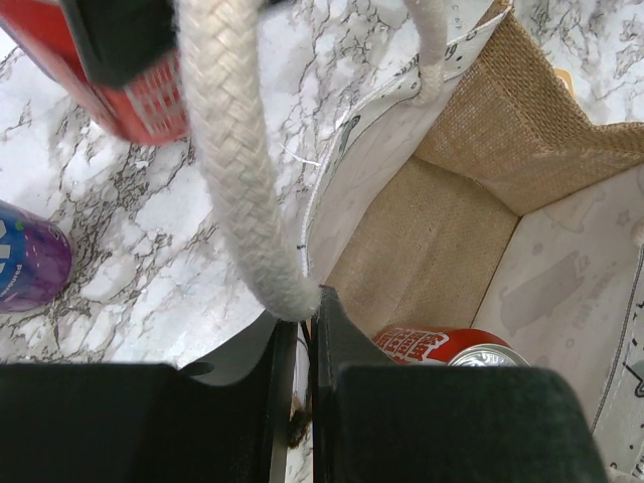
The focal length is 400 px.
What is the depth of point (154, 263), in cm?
27.5
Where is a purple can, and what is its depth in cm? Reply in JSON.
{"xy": [34, 249], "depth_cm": 21.7}
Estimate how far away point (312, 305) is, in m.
0.092
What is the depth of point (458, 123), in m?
0.247
